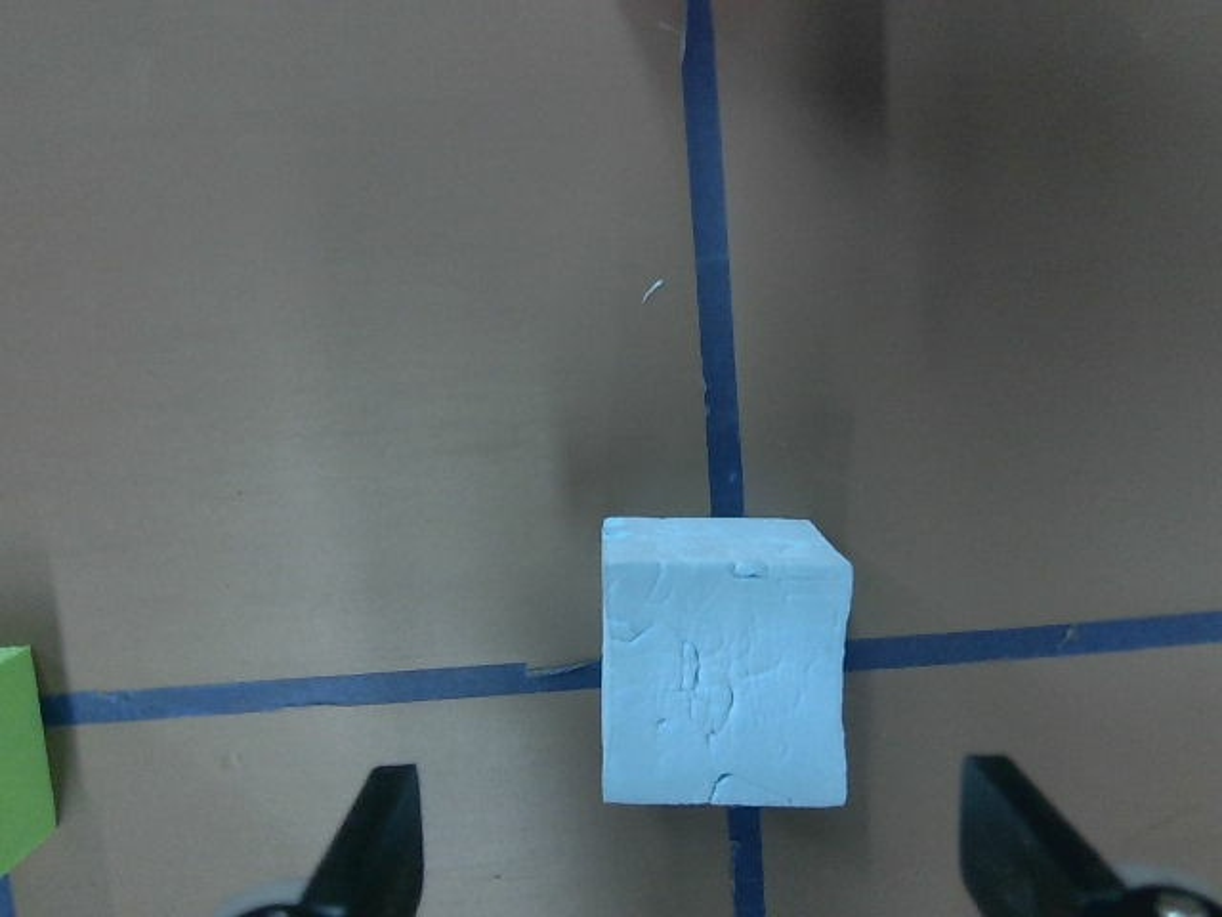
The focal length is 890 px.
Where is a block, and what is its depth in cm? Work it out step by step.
Position in the image: (722, 610)
Edges: (604, 660), (843, 663)
Size in pixels = sqrt((843 - 604)**2 + (663 - 660)**2) = 239 px
Physical size ~ 5.6 cm
Distance from the camera = focal length * physical size / size in pixels = 890 * 5.6 / 239 = 20.9 cm
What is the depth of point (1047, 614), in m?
0.267
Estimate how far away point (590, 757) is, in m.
0.275
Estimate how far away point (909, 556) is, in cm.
26.5
